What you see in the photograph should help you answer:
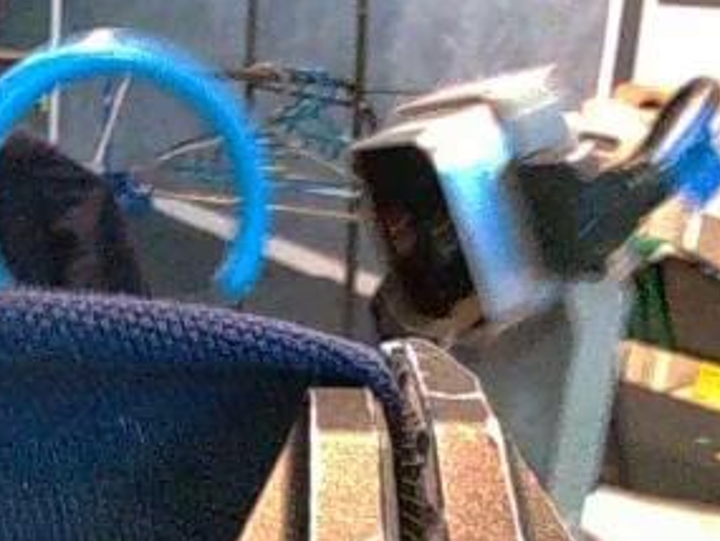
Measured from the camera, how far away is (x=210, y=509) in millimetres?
105

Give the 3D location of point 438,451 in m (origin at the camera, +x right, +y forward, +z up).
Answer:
(0.006, 0.087, -0.015)

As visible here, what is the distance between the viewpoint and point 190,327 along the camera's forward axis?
97 mm

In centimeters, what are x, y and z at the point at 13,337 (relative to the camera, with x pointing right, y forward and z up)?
(-3.3, 9.5, -0.6)

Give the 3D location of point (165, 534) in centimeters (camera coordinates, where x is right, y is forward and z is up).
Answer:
(-2.0, 10.5, -2.7)

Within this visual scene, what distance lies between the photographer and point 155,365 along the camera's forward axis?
0.098m

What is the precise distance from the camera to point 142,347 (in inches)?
3.82

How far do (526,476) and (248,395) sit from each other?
3.0 centimetres

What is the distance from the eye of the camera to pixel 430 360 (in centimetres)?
9.8

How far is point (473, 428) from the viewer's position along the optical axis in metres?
0.089

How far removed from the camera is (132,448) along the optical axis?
0.103 metres

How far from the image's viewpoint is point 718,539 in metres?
0.296

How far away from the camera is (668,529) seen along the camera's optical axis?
0.973 ft

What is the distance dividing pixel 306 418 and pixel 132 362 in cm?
2.0
